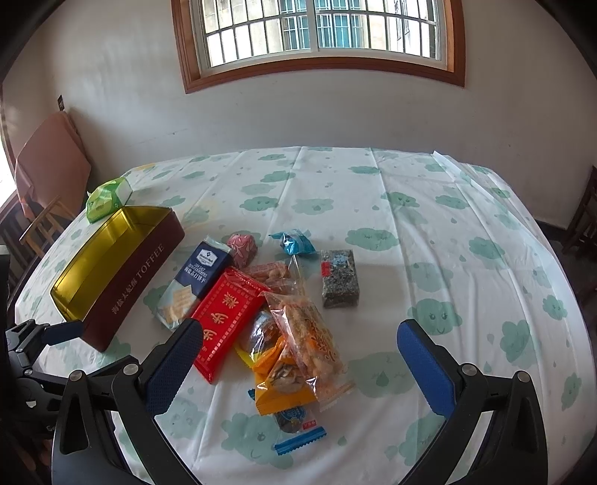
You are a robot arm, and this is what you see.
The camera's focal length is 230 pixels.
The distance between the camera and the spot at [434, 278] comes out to 24.1 cm.
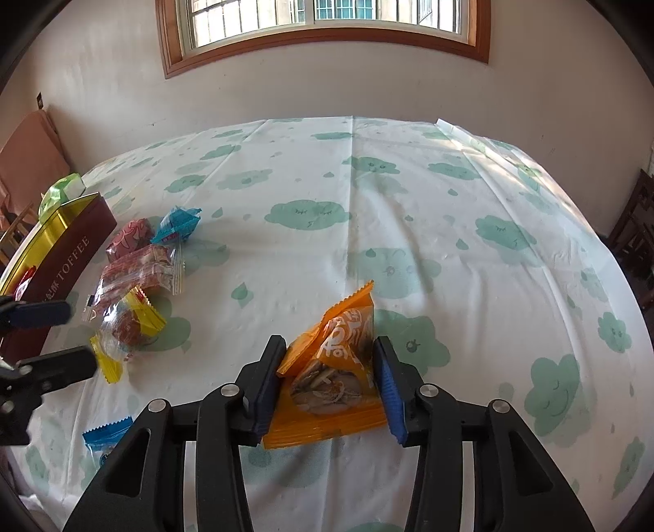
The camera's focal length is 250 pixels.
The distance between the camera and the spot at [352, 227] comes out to 19.9 cm.
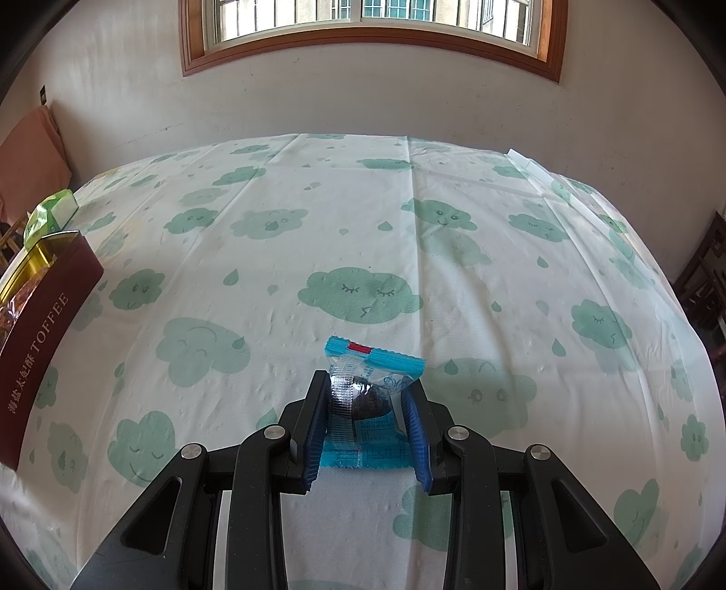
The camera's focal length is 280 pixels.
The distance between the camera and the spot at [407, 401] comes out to 9.6 cm.
